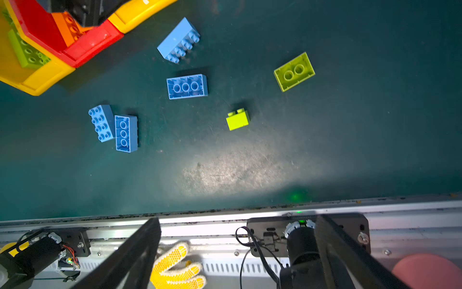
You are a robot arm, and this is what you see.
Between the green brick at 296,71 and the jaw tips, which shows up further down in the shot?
the jaw tips
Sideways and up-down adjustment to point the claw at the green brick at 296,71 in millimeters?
97 to the right, then 56 up
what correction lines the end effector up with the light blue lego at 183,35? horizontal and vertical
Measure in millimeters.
69 to the left, then 101 up
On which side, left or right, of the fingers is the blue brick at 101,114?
left
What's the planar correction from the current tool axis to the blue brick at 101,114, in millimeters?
247 to the left, then 23 down
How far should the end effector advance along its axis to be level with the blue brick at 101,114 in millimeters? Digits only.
236
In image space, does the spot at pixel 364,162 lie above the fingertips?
yes
